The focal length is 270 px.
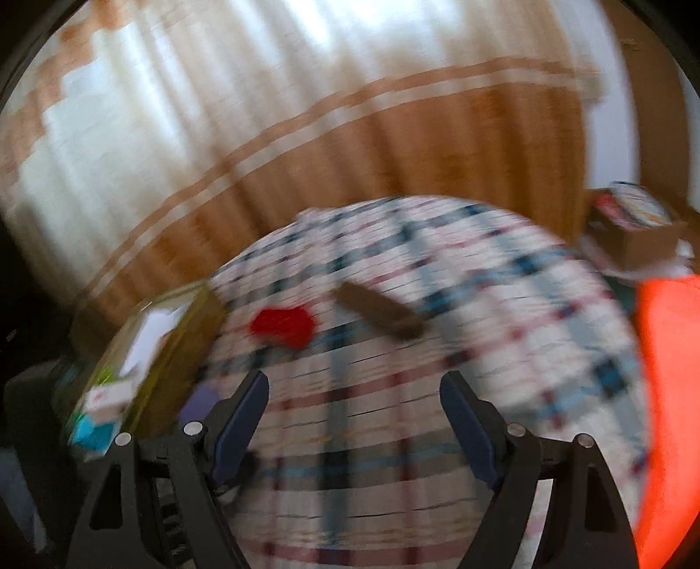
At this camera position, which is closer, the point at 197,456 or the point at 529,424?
the point at 197,456

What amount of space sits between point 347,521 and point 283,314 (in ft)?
0.57

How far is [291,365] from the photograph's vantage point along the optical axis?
211mm

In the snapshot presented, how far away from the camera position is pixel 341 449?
0.14m

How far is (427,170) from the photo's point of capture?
551mm

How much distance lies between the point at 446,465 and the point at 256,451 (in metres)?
0.13

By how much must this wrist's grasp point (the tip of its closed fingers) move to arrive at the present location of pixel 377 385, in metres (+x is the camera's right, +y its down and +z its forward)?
(0.015, 0.018, 0.038)

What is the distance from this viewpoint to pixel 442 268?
216 millimetres

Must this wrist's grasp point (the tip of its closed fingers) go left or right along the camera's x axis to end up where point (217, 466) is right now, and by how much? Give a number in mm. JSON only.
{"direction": "left", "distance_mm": 40}

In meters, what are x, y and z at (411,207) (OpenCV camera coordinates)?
(0.073, -0.116, 0.313)

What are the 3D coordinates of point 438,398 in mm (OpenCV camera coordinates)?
(49, 55, 141)

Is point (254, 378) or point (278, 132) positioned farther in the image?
point (278, 132)

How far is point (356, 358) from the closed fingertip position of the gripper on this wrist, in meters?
0.06

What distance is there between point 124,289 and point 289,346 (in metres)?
0.96

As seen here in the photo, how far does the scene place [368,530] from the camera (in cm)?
9.7

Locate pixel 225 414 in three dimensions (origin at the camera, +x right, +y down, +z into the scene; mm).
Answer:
(-43, 39, 78)

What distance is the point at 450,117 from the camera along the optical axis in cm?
47.3

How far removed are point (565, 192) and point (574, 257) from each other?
22.16 inches

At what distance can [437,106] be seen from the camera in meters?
0.46

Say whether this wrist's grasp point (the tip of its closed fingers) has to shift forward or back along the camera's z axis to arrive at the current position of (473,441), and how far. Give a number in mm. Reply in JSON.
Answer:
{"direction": "back", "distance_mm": 55}

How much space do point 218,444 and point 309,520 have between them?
0.09m

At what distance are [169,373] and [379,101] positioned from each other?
563 mm

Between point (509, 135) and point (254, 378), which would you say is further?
point (509, 135)

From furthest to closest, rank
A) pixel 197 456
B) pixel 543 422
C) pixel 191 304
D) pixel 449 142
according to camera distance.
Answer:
pixel 449 142 → pixel 191 304 → pixel 543 422 → pixel 197 456

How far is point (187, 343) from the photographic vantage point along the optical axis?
248 mm

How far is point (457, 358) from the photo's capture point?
0.15 m

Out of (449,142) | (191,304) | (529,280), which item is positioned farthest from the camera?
(449,142)
